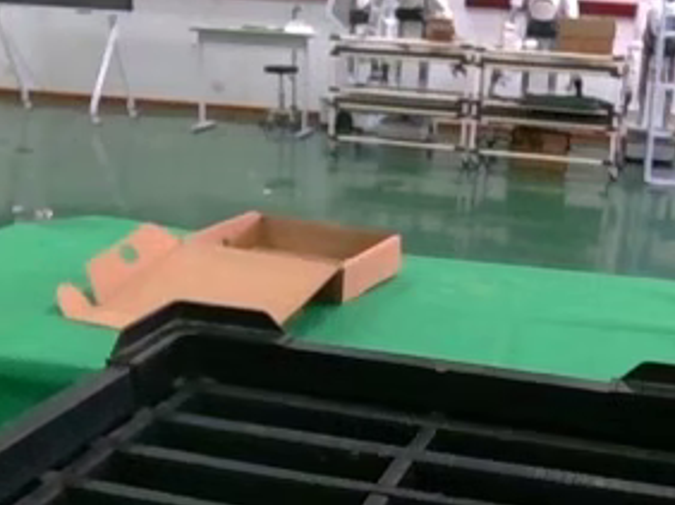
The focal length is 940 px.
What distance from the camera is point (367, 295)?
4.177ft

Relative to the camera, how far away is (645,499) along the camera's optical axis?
1.324 feet

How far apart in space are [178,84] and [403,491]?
20.851ft

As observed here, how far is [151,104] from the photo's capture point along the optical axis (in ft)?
21.761

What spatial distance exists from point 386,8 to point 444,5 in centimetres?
33.8

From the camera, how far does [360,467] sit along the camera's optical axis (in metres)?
0.457

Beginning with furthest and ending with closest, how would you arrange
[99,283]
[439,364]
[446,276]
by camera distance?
1. [446,276]
2. [99,283]
3. [439,364]

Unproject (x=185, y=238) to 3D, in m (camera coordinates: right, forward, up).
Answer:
(-0.206, 1.343, 0.017)

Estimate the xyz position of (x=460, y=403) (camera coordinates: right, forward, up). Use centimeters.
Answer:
(6.6, 49.6, -8.1)

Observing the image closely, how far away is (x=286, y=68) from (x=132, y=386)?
18.734 ft

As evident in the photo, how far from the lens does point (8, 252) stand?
4.596 ft

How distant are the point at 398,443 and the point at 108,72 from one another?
652.1 centimetres

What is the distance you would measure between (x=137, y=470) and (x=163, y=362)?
0.077 metres

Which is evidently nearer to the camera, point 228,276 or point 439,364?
point 439,364

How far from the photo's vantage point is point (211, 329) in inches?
21.57

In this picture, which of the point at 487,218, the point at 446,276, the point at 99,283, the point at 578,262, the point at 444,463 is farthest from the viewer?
the point at 487,218

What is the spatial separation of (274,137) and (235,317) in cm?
562.0

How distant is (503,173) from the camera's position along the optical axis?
527.4 cm

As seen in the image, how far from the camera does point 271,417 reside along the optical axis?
513mm

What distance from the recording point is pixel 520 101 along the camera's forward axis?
5255 mm

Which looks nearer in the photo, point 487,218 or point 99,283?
point 99,283

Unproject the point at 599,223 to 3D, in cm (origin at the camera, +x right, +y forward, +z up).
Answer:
(120.2, 423.1, 13.3)

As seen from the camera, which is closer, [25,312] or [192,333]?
[192,333]
